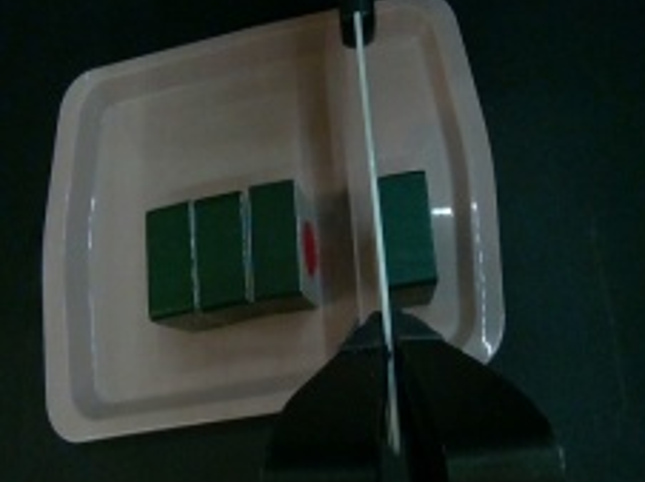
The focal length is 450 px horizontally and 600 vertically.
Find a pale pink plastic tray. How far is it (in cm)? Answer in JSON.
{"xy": [278, 101], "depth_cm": 21.4}
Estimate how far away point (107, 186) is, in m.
0.213
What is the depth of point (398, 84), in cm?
20.9
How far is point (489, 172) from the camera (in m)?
0.191
